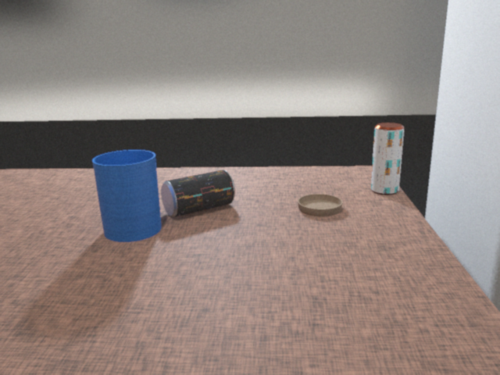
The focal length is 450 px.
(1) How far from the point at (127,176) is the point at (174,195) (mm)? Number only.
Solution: 111
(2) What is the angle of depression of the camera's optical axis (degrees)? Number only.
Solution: 19
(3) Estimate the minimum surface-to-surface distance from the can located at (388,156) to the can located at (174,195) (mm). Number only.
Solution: 276
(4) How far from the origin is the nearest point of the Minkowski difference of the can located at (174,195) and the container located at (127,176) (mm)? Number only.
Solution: 23
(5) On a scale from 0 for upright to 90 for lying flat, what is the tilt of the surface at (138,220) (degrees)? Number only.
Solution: 1
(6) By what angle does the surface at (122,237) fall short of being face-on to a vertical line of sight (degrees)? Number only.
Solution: 88
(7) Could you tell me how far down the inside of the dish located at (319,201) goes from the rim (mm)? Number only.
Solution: 11
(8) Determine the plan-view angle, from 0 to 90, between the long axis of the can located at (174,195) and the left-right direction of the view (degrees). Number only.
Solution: 32
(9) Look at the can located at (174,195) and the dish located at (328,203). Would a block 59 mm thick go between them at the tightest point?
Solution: Yes
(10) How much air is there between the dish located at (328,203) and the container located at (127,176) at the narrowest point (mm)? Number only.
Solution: 244
